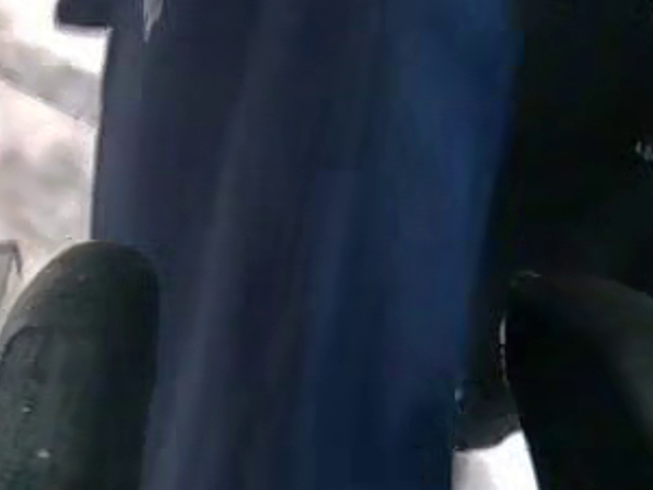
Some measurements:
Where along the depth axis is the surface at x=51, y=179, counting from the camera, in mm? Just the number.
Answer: 895
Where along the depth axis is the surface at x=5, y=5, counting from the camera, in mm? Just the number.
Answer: 981
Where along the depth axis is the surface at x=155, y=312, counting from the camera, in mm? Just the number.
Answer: 86
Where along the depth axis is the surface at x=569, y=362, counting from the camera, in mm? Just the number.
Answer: 85
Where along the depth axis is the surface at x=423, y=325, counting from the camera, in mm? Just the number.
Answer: 93
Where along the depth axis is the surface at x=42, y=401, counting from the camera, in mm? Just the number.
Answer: 65
